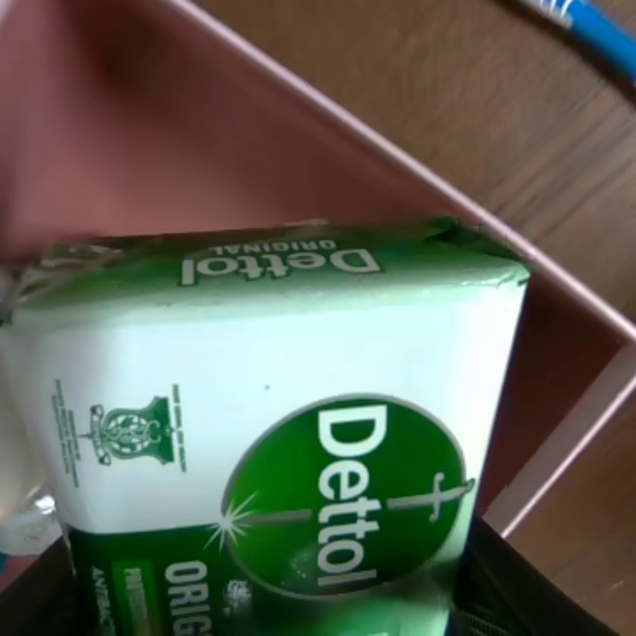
How far are the gripper fingertips from the green soap bar near (283, 440)? Round it. Reply in plain English.
Approximately 4 cm.
